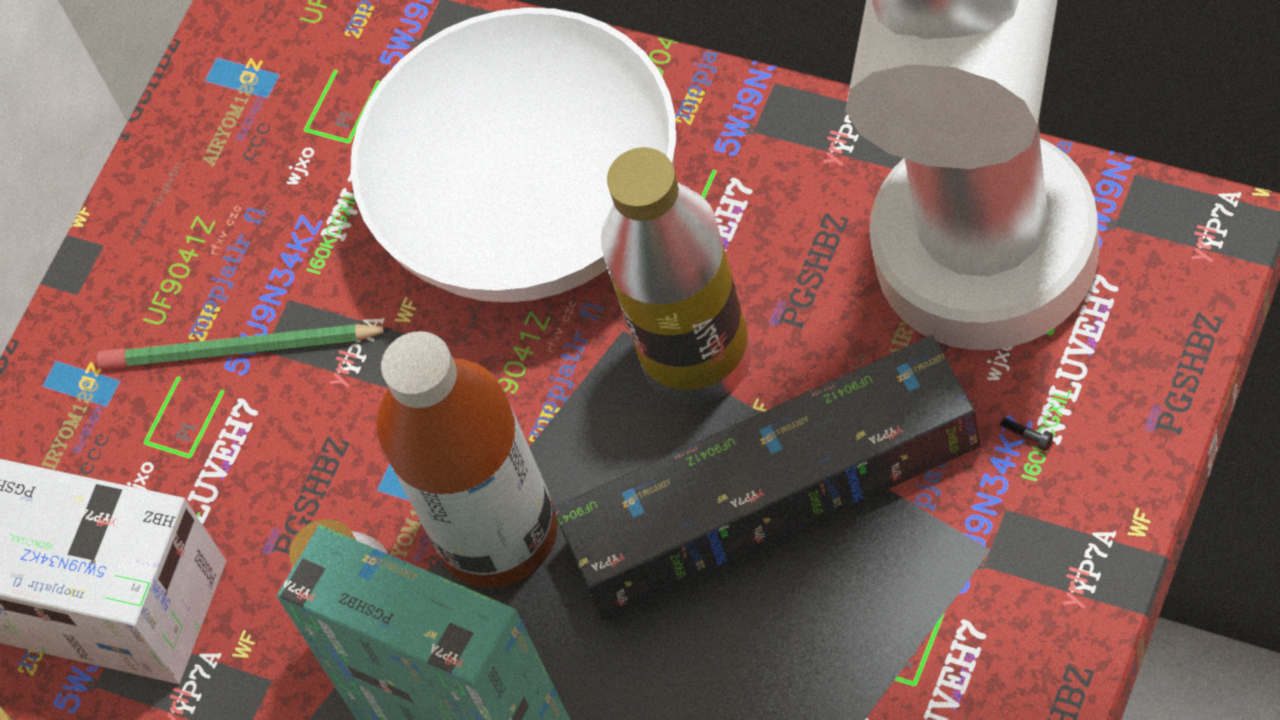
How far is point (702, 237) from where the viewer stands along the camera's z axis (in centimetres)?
140.6

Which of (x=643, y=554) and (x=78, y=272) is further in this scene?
(x=78, y=272)

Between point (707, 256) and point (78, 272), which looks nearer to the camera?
point (707, 256)

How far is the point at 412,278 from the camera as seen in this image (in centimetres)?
156.8

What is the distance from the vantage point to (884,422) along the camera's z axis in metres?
1.44

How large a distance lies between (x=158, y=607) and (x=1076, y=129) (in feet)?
2.17

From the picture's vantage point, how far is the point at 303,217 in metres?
1.59

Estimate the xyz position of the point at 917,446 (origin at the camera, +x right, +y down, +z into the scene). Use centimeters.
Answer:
(12.7, 4.0, 144.5)

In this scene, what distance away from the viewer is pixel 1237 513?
220.0 cm

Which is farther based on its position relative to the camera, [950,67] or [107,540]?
[107,540]

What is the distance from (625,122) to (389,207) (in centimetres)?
12.4

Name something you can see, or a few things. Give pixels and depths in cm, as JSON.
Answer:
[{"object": "pencil", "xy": [235, 345], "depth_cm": 155.6}, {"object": "bolt", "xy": [1029, 433], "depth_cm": 146.3}]

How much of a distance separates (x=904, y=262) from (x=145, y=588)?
0.38 meters

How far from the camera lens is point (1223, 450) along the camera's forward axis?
212.3 centimetres

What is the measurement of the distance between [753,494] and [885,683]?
104 millimetres

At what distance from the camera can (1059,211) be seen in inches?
58.44

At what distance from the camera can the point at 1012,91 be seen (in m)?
1.30

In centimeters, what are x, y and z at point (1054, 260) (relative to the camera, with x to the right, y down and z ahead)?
(19.3, -4.6, 147.2)
